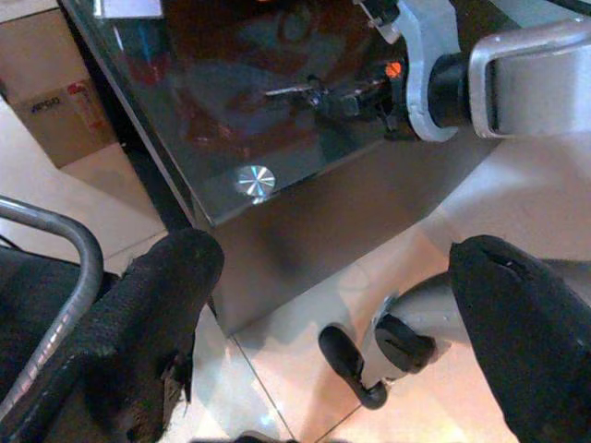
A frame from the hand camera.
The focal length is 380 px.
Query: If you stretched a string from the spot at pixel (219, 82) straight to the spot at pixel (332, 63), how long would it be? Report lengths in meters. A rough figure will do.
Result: 0.10 m
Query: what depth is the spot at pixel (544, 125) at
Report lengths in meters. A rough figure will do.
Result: 0.21 m
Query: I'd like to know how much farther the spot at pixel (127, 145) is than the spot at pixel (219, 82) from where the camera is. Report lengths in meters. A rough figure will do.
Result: 0.55 m
